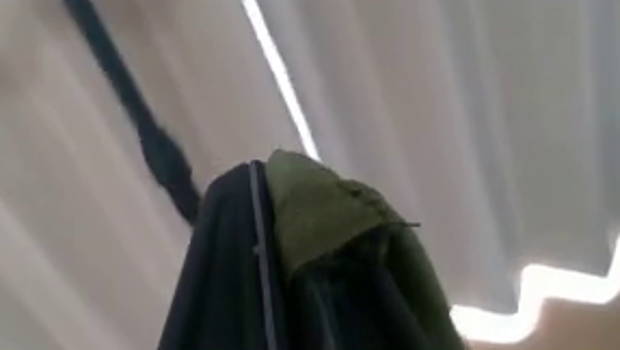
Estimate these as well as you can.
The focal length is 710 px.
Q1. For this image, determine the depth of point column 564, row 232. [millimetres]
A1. I'd say 1215 millimetres.

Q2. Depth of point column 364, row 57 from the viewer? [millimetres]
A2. Looks like 917 millimetres.

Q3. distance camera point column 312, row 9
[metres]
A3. Estimated at 0.846 metres.

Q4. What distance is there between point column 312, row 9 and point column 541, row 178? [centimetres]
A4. About 49.0 centimetres, straight-line.

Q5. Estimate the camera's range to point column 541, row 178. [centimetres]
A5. Somewhere near 112.9 centimetres.

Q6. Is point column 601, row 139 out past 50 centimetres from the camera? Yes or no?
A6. yes

